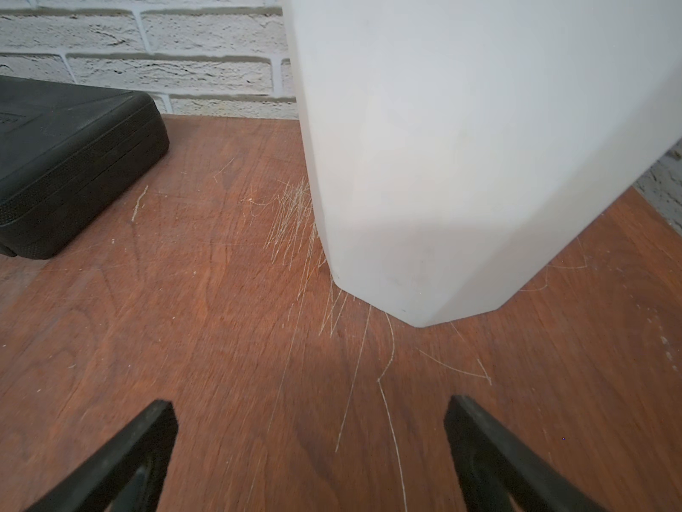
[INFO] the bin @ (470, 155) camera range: 103 mm
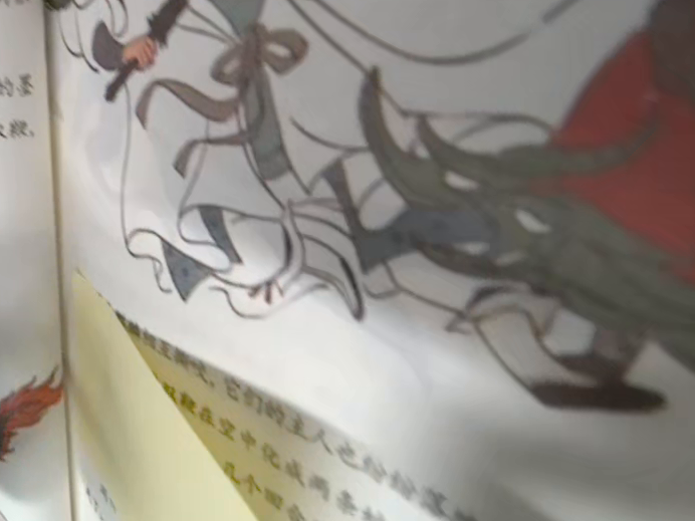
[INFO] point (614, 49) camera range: 87 mm
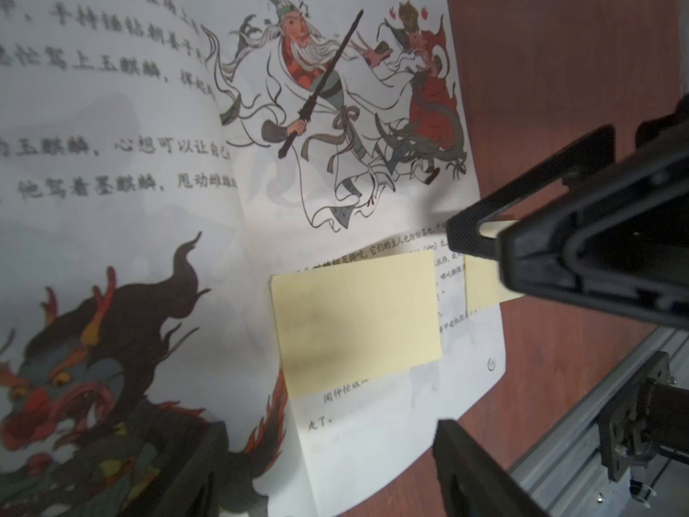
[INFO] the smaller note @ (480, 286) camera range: 193 mm
